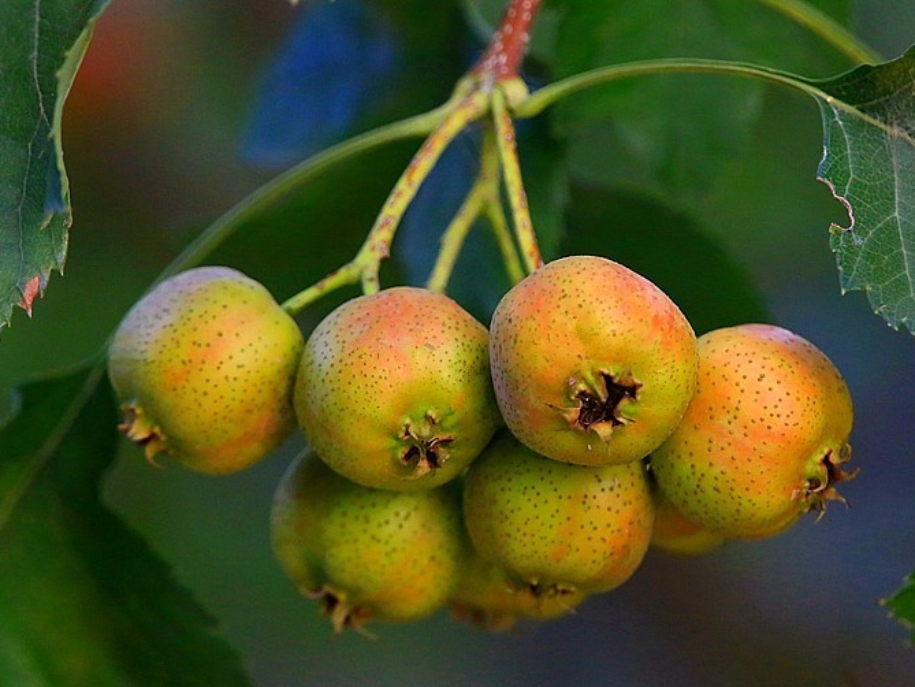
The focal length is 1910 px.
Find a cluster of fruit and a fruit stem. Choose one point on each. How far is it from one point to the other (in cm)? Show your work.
Cluster of fruit: at (487, 431), depth ≈ 15.1 cm
Fruit stem: at (413, 179), depth ≈ 16.1 cm
Gap across the image ≈ 2.2 cm
Depth gap = 16.1 − 15.1 = 1.0 cm
Distance = √(gap across the image² + depth gap²) = √(2.2² + 1.0²) = 2.4 cm
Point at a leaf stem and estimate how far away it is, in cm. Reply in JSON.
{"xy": [655, 67], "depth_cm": 16.4}
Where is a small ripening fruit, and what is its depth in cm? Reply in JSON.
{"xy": [757, 433], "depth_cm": 14.7}
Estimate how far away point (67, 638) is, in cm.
19.2
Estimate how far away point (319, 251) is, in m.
0.209
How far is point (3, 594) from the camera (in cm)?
18.7
